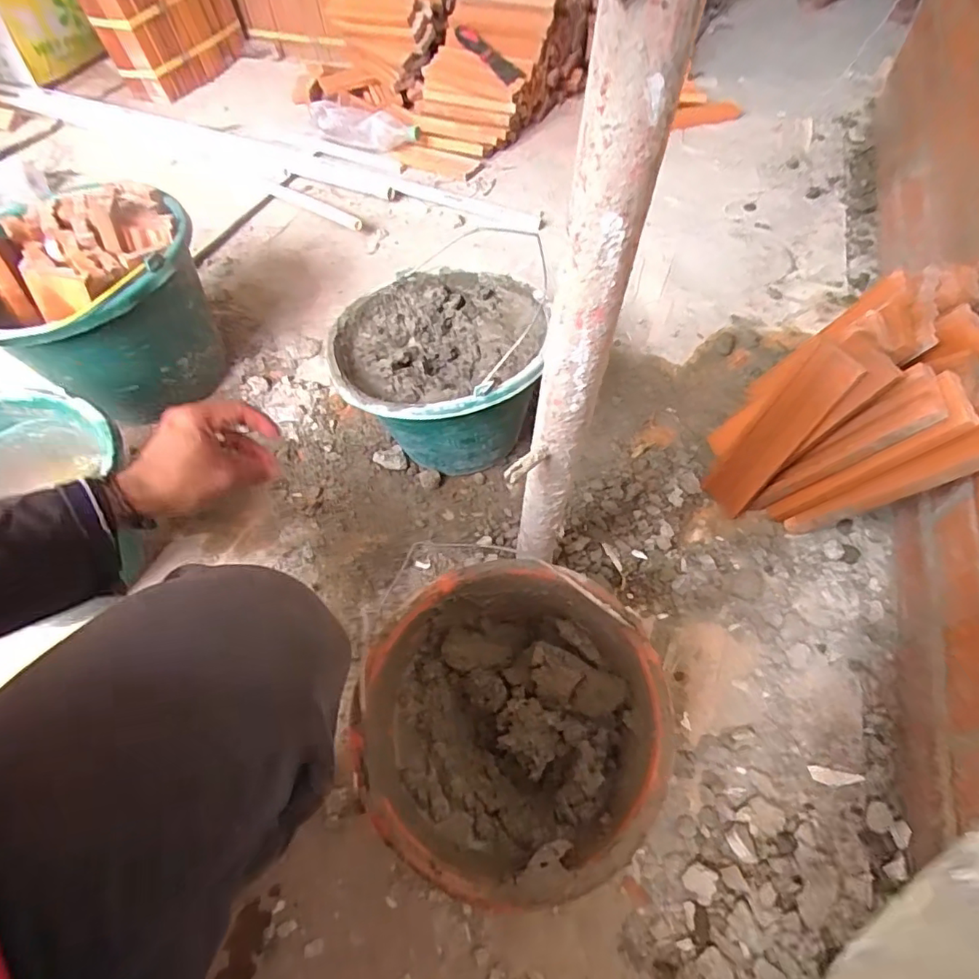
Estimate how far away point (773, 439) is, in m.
0.633
